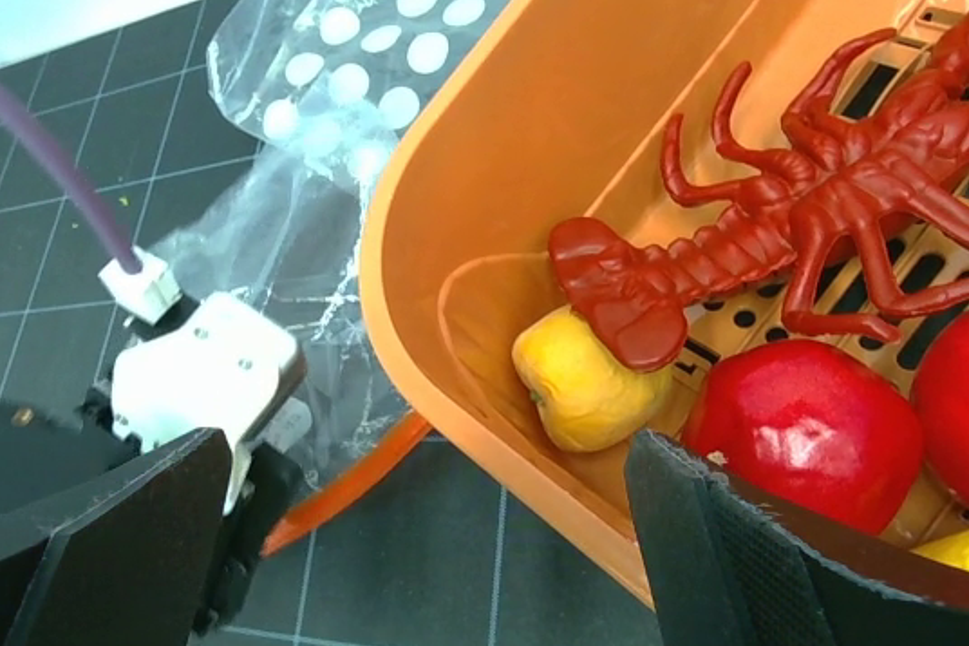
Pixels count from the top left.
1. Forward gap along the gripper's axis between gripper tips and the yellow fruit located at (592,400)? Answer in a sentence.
Along where the gripper points, the separation between its tips and the yellow fruit located at (592,400) is 83 mm.
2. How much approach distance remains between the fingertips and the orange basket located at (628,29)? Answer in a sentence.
The forward distance from the fingertips along the tool axis to the orange basket located at (628,29) is 196 mm.
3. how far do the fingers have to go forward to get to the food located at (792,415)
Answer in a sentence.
Along the gripper's pointing direction, the food located at (792,415) lies ahead of the fingertips by 51 mm.
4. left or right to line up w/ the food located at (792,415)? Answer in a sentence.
To grasp the food located at (792,415), the jaws have to slide right.
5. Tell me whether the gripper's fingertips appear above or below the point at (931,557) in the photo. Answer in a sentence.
In the photo, the gripper's fingertips are above the point at (931,557).
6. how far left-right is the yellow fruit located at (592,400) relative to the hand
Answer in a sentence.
The horizontal offset in the image from the tool tip to the yellow fruit located at (592,400) is 62 mm right.
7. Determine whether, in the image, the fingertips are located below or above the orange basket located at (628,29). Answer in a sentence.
In the image, the fingertips are below the orange basket located at (628,29).
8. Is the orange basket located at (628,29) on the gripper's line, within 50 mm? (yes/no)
no
